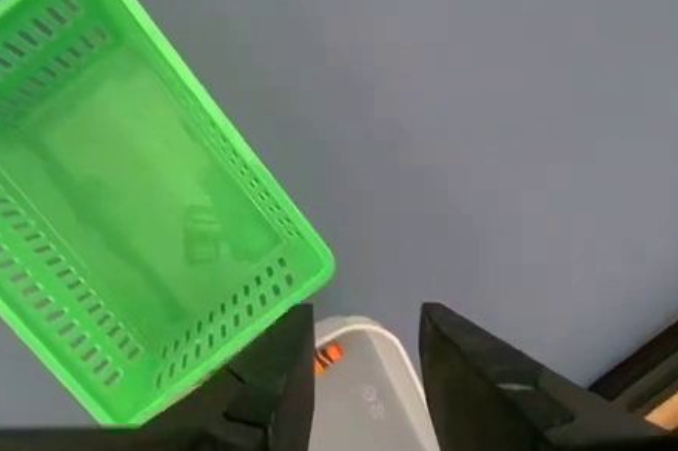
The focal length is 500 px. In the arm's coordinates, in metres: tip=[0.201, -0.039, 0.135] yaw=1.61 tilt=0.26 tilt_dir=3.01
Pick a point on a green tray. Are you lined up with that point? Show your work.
Green tray: at (50, 143)
Going straight down, the gripper lands at: (332, 252)
Gap right in the picture: about -0.133 m
Gap up in the picture: about 0.053 m
Picture right, in the arm's axes = (cos(yaw), sin(yaw)) = (cos(1.61), sin(1.61)) = (-0.039, 0.999)
Picture up, in the arm's axes = (-sin(yaw), cos(yaw)) = (-0.999, -0.039)
Move = gap right * picture right + gap up * picture up = -0.133 * (-0.039, 0.999) + 0.053 * (-0.999, -0.039) = (-0.048, -0.135) m
Target = tip + move = (0.201, -0.039) + (-0.048, -0.135) = (0.153, -0.174) m
Length of the move = sqrt((-0.048)^2 + (-0.135)^2) = 0.143 m
Lined up (within 0.02 m)? 0.143 >= 0.02, so no
